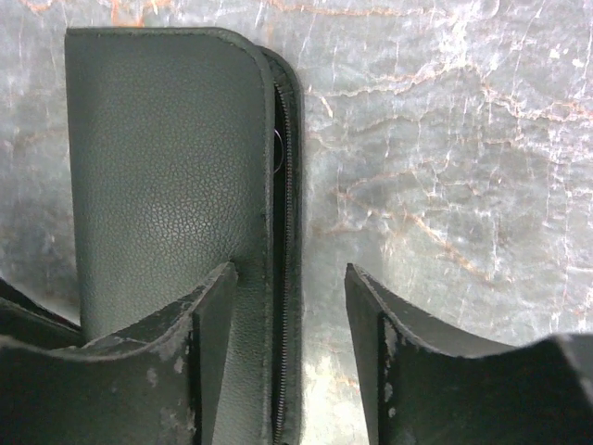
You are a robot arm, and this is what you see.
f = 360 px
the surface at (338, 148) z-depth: 17 cm
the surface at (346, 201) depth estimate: 17 cm
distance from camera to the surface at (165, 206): 15 cm
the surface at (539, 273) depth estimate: 17 cm
